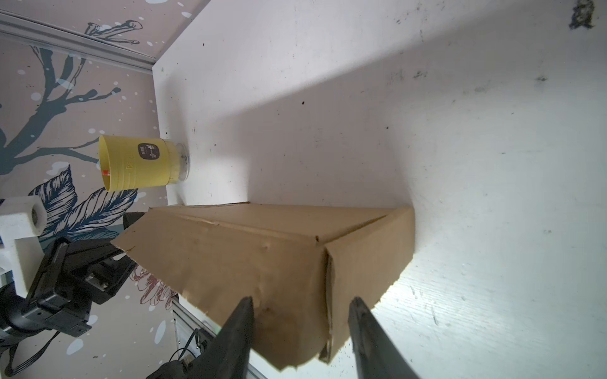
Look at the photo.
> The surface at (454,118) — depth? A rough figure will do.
Roughly 8 inches
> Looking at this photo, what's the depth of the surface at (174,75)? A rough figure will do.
Roughly 22 inches
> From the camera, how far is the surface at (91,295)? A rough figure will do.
Roughly 10 inches
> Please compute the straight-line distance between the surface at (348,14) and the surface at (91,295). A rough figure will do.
Roughly 17 inches
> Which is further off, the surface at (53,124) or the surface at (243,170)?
The surface at (53,124)
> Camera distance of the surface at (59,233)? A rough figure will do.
Roughly 22 inches
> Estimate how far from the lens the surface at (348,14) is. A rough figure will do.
Roughly 10 inches
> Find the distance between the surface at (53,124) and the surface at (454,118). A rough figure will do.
Roughly 33 inches
